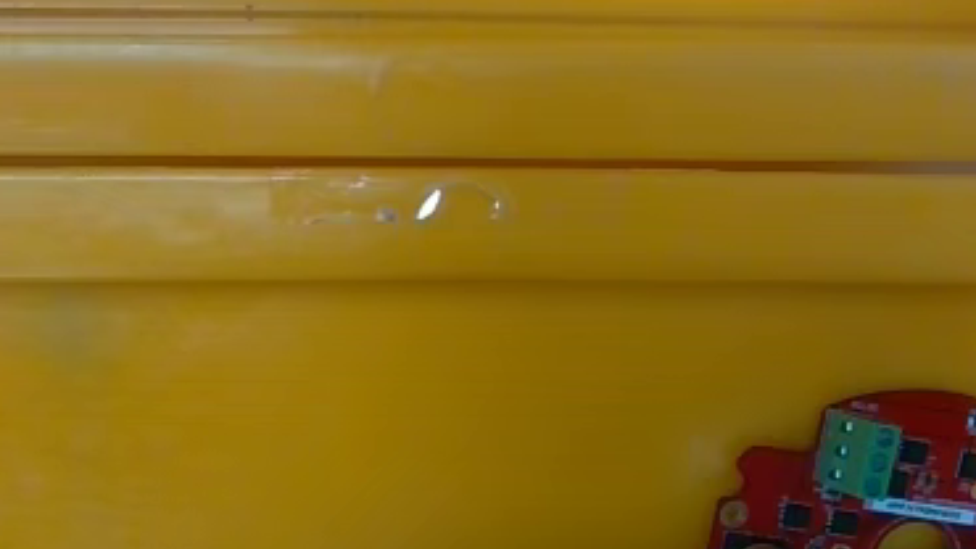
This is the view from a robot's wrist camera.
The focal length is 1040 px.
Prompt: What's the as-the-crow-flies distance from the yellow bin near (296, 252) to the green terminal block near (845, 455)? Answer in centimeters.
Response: 13.3 cm

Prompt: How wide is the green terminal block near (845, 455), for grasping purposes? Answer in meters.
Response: 0.016 m

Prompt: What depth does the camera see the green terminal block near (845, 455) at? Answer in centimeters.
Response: 21.5 cm

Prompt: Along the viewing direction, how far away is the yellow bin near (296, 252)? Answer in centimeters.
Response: 14.0 cm

